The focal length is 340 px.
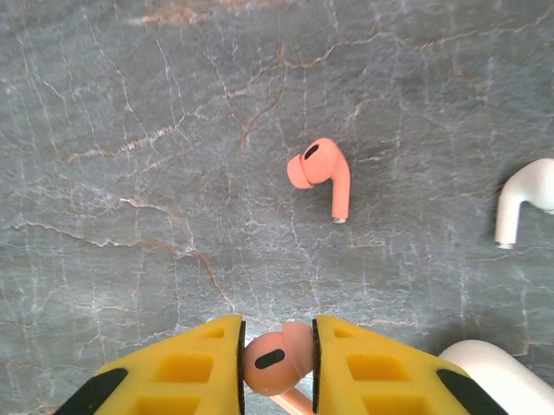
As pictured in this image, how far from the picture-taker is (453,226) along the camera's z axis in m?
0.128

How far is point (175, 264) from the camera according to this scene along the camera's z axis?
154 millimetres

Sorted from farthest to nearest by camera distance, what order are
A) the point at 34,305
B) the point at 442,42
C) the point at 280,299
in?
1. the point at 34,305
2. the point at 280,299
3. the point at 442,42

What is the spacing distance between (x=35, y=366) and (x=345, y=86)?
0.684ft

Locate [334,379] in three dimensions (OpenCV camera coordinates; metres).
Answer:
(0.010, 0.031, 0.060)

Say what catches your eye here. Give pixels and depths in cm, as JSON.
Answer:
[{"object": "white earbud", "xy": [518, 187], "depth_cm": 11.6}, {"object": "white case", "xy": [489, 373], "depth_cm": 11.3}, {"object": "coral-red earbud", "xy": [277, 358], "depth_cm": 8.4}]

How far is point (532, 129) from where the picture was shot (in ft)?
0.392

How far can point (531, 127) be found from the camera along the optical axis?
11.9 centimetres

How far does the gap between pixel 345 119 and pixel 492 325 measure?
98 millimetres

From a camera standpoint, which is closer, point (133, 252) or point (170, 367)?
point (170, 367)

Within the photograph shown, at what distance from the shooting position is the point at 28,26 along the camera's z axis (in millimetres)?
157

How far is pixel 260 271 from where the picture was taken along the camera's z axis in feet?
0.479

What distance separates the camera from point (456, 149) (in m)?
0.125

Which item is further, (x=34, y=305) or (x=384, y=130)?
(x=34, y=305)

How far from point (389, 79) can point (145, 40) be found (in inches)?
4.11

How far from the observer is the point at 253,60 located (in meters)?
0.137

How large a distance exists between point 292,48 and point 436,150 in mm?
69

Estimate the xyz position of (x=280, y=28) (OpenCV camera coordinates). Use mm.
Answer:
(0, -70, 134)
